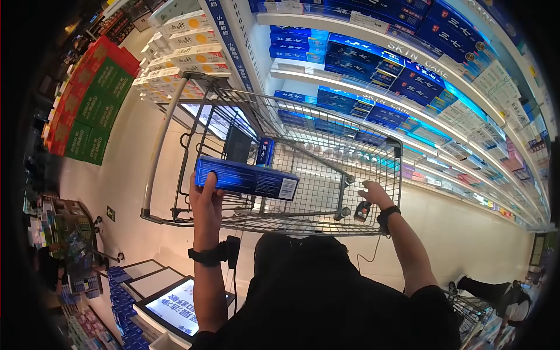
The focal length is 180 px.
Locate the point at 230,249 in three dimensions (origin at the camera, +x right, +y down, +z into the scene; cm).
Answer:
(-12.1, 14.2, 33.9)

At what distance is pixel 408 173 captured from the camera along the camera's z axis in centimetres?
116.3

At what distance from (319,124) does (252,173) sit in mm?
704

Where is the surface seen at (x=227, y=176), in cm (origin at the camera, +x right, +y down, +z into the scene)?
(-11.3, -0.9, 31.9)

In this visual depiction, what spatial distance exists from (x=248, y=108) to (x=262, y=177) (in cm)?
49.7

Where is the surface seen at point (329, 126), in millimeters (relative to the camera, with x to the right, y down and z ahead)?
(219, -293, 908)

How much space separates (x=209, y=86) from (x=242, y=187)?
16.44 inches

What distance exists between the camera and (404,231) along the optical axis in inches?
13.85

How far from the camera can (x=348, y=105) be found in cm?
65.1

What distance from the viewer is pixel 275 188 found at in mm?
346

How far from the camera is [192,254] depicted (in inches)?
11.79

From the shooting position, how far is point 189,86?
0.574 m

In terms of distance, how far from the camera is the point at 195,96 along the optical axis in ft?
2.192

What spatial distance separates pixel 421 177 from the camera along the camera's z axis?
1118 millimetres

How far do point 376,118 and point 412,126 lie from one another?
0.574 ft

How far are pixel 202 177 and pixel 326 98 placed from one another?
57.3 cm

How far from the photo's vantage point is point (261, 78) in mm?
555
